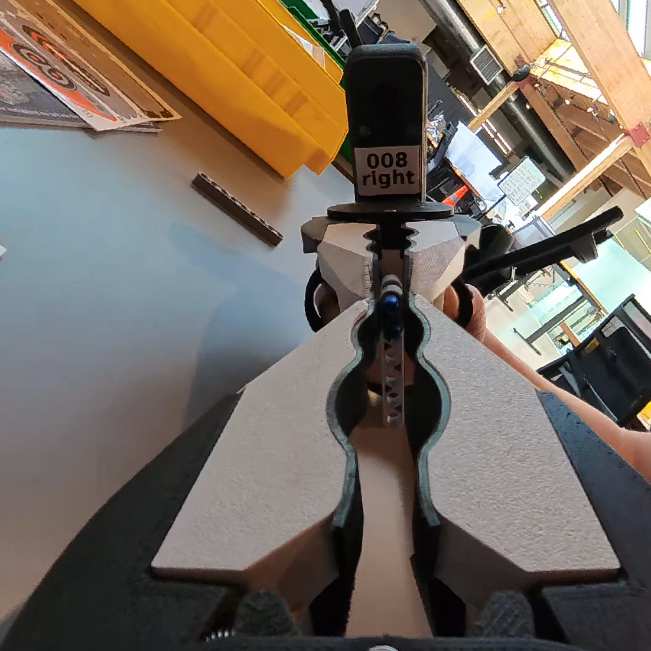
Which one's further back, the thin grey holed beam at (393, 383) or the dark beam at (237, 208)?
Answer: dark beam
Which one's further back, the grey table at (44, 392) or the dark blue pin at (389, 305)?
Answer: grey table
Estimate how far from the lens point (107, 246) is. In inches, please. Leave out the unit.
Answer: 9.4
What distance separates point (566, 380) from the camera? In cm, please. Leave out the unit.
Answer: 209.1
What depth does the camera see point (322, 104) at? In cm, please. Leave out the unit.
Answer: 45.2
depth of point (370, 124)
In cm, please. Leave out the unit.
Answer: 27.4
